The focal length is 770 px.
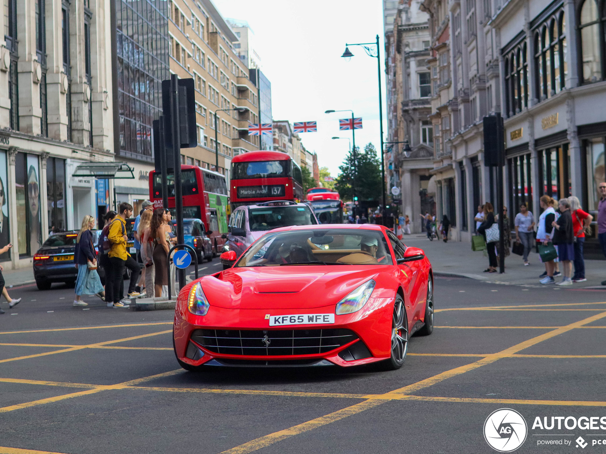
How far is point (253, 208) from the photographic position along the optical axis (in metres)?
21.1

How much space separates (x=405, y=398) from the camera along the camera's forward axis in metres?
5.46

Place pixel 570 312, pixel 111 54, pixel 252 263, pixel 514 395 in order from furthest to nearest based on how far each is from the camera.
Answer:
pixel 111 54 > pixel 570 312 > pixel 252 263 > pixel 514 395

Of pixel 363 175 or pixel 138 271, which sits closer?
pixel 138 271

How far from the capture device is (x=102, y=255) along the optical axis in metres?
13.9

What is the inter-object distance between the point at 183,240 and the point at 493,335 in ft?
19.8

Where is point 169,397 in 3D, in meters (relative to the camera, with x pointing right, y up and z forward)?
(-1.00, -1.28, 5.77)

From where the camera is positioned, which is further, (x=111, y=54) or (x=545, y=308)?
(x=111, y=54)

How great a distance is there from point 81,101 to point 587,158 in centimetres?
2750

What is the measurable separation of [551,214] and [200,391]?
36.9 ft

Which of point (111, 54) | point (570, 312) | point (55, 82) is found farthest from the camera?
point (111, 54)

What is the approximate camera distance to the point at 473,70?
36.3 meters

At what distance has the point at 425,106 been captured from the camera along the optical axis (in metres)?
65.4

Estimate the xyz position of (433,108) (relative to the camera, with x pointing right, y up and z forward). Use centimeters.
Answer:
(899, 819, 5330)

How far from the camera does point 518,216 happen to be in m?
20.0

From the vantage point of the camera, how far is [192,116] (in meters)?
13.0

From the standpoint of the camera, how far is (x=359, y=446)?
4281 millimetres

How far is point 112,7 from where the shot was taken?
156ft

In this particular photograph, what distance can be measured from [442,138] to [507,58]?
19372 mm

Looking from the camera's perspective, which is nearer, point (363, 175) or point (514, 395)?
point (514, 395)

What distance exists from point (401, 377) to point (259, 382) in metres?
1.14

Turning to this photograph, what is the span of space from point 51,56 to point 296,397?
114 feet

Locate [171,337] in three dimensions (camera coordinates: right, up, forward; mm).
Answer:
(-1599, -1347, 9424)
